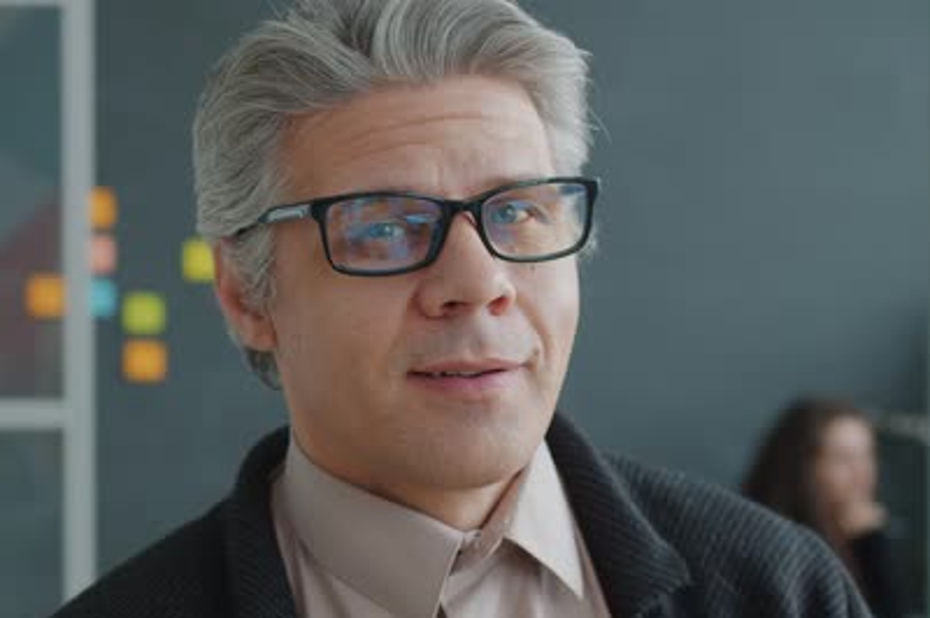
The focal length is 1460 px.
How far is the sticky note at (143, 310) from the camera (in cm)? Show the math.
Endpoints: (120, 313), (166, 313)
True size ≈ 11.1 cm
Apparent size = 166 - 120 = 46 px
Depth = focal length * true size / apparent size = 1460 * 11.1 / 46 = 352.3 cm
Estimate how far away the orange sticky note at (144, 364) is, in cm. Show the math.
Endpoints: (120, 361), (168, 361)
True size ≈ 11.3 cm
Apparent size = 168 - 120 = 48 px
Depth = focal length * true size / apparent size = 1460 * 11.3 / 48 = 343.7 cm
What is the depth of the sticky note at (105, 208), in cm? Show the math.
Endpoints: (103, 186), (103, 230)
True size ≈ 10.4 cm
Apparent size = 230 - 186 = 44 px
Depth = focal length * true size / apparent size = 1460 * 10.4 / 44 = 345.1 cm
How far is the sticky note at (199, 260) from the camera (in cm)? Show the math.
Endpoints: (197, 237), (197, 283)
True size ≈ 10.7 cm
Apparent size = 283 - 237 = 46 px
Depth = focal length * true size / apparent size = 1460 * 10.7 / 46 = 339.6 cm
